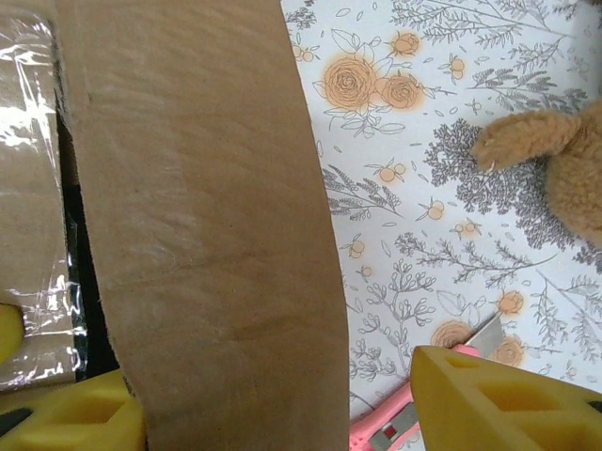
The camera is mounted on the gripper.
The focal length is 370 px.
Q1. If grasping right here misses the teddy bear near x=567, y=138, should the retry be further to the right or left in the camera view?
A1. right

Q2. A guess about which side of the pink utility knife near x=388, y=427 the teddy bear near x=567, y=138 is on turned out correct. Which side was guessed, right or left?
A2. right

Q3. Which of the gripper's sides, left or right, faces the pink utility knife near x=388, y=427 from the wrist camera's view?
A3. right

